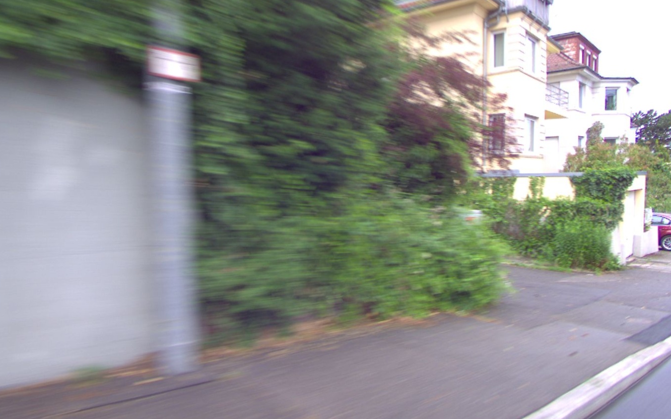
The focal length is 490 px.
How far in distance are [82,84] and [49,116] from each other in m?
0.33

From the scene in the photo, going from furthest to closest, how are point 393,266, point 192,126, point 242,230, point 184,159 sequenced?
point 393,266
point 242,230
point 192,126
point 184,159

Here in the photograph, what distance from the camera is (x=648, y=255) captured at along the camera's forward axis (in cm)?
1653

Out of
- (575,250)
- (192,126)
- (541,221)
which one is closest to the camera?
(192,126)

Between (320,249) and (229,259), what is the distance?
120 cm

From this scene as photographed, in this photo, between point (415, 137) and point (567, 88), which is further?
point (567, 88)

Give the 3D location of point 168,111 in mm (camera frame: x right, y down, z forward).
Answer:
(-1235, -696, 3540)

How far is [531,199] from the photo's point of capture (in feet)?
48.8

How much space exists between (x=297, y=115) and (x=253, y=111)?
0.51 metres

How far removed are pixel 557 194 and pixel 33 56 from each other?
1471 centimetres

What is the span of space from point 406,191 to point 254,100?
4.33 meters

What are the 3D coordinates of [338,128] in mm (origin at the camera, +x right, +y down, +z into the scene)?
(25, -808, 5095)

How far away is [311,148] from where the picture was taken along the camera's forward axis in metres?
5.05

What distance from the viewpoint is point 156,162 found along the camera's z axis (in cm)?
371

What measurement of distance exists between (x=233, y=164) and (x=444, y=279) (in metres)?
3.62

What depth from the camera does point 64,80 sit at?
3.44 meters

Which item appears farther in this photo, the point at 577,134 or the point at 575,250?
the point at 577,134

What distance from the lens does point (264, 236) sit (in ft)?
16.3

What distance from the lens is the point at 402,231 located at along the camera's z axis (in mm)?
6680

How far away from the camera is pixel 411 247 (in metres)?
7.02

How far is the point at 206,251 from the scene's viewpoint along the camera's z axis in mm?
4299

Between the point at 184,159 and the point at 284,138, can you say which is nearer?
the point at 184,159

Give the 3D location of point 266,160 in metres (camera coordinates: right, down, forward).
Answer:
(-0.69, -0.46, 4.81)
